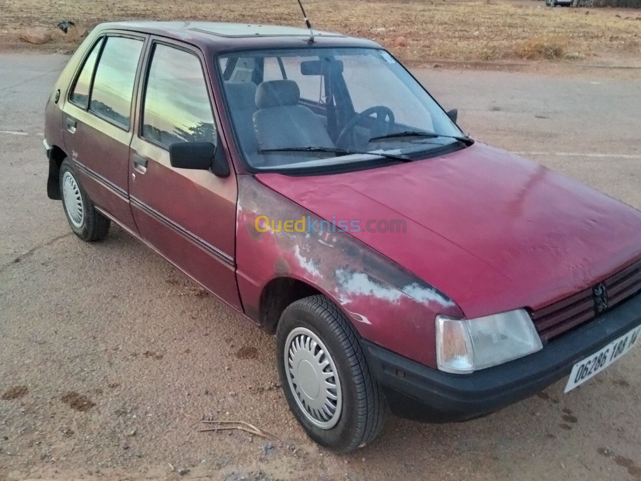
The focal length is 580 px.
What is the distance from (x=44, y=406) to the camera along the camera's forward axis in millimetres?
2842

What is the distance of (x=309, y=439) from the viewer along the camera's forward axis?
270 cm

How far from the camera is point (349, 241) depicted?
2339mm

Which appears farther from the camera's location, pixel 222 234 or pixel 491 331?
pixel 222 234

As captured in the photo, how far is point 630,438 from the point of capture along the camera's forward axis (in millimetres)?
2727

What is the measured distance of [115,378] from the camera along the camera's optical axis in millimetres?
3066

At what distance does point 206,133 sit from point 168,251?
819 millimetres

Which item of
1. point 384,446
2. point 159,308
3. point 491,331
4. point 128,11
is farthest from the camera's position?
point 128,11

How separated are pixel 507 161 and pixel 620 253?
959 millimetres

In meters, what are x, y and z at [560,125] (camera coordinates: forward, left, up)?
(8.87, -3.70, 1.77)

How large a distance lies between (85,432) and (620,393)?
2649 mm

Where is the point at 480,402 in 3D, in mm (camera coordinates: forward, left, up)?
(2101, -575, -580)

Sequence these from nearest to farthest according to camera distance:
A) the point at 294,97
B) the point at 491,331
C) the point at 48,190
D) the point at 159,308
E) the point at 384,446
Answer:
the point at 491,331, the point at 384,446, the point at 294,97, the point at 159,308, the point at 48,190

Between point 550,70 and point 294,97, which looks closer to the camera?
point 294,97

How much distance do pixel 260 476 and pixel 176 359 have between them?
101 cm

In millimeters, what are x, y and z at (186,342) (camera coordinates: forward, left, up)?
(3419, 781, -591)

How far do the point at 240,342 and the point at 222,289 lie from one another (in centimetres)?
53

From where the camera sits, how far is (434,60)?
1480cm

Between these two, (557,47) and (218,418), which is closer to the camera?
(218,418)

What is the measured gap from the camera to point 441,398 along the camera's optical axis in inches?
83.0

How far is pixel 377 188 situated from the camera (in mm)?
2716

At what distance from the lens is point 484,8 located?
4174 cm

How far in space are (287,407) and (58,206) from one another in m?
3.53
